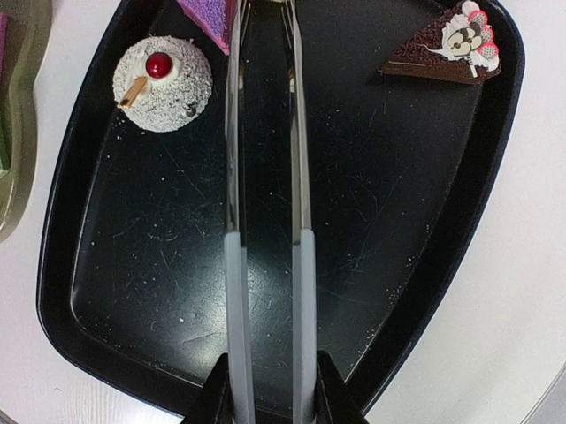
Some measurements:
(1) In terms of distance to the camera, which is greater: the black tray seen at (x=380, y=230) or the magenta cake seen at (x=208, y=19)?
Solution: Seen from the camera, of the black tray seen at (x=380, y=230) and the magenta cake seen at (x=208, y=19) the further one is the black tray.
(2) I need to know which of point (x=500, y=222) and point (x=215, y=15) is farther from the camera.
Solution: Out of point (x=500, y=222) and point (x=215, y=15), the one further from the camera is point (x=500, y=222).
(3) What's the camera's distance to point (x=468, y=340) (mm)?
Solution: Point (x=468, y=340) is at a depth of 187 millimeters.
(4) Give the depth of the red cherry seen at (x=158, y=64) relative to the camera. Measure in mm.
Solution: In this image, the depth of the red cherry seen at (x=158, y=64) is roughly 123 millimeters.
